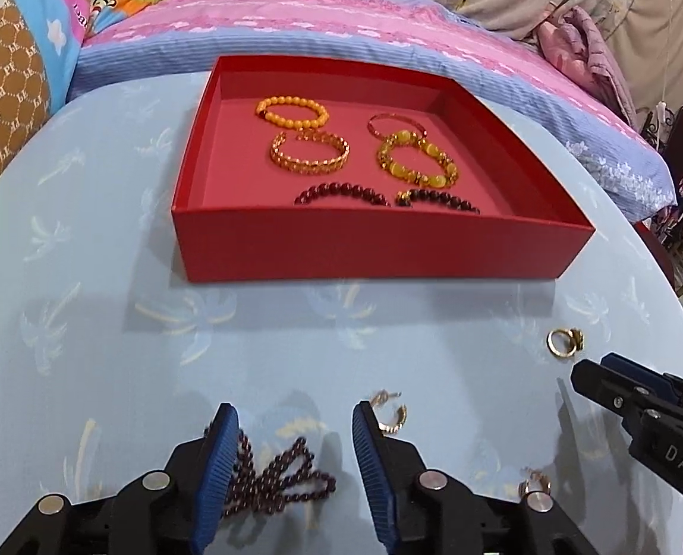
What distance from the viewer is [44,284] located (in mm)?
158

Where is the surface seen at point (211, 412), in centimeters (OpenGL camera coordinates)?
(-5.3, -5.5, -13.7)

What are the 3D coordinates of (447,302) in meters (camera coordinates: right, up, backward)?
(0.060, -0.013, -0.198)

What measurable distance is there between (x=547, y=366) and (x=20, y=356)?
287 mm

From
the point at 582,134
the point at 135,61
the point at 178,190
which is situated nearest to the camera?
the point at 178,190

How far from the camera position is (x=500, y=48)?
2.697ft

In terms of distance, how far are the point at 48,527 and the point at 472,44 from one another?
3.196 feet

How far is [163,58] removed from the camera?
15.51 inches

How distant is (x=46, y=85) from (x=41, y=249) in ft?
0.910

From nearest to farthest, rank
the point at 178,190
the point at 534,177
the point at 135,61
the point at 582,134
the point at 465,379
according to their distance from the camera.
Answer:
the point at 178,190, the point at 465,379, the point at 534,177, the point at 135,61, the point at 582,134

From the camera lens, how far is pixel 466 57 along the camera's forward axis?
0.542 m

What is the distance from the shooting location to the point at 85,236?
0.607ft

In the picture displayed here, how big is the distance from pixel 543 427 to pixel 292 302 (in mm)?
147

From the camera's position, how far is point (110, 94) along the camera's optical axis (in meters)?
0.331

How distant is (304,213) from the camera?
151mm

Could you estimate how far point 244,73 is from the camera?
0.994ft

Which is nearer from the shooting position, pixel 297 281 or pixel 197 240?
pixel 197 240

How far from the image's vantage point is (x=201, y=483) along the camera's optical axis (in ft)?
0.231

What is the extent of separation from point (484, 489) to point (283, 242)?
145 mm

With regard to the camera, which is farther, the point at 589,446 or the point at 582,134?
the point at 582,134

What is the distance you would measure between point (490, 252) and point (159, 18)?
679mm

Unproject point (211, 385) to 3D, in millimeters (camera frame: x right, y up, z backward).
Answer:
(-55, -46, -144)
